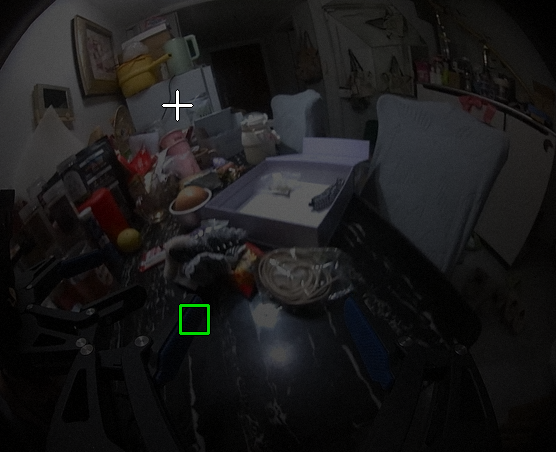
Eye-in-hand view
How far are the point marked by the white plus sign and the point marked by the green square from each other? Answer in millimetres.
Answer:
Measured point to point, the point marked by the white plus sign and the point marked by the green square are 1205 mm apart.
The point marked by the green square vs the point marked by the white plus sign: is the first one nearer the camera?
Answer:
Yes
